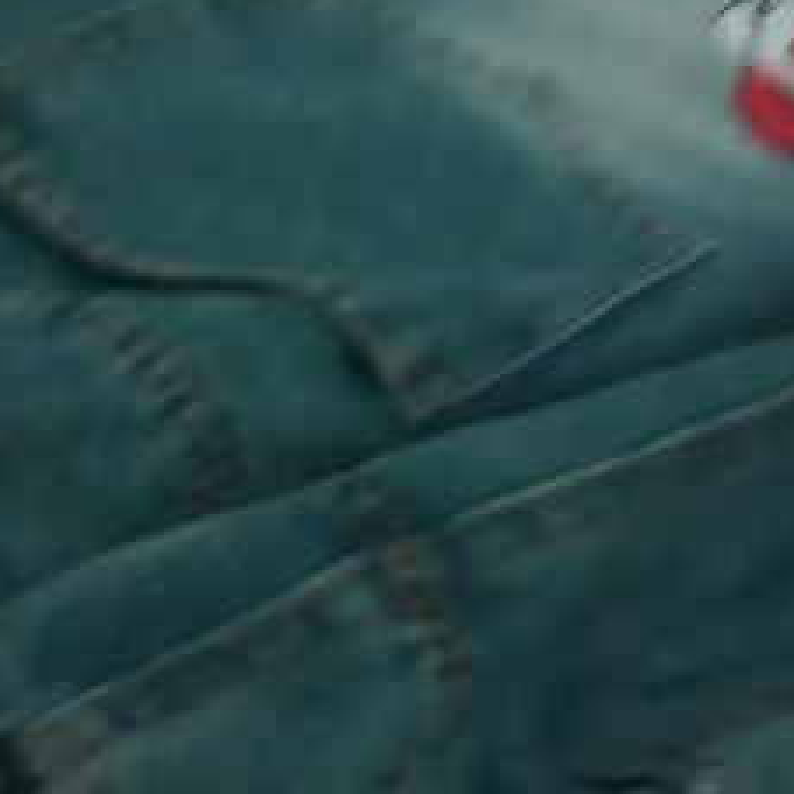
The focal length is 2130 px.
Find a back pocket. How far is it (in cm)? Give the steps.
Pixel: (257, 131)
Edges: (42, 40), (604, 316)
Size in the image = √((604 − 42)² + (316 − 40)²) = 626 px
True size ≈ 11.5 cm
Distance = focal length × true size ÷ size in the image = 2130 × 11.5 ÷ 626 = 39.1 cm
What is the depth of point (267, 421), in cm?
32.4
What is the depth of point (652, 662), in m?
0.331
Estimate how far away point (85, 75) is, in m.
0.395
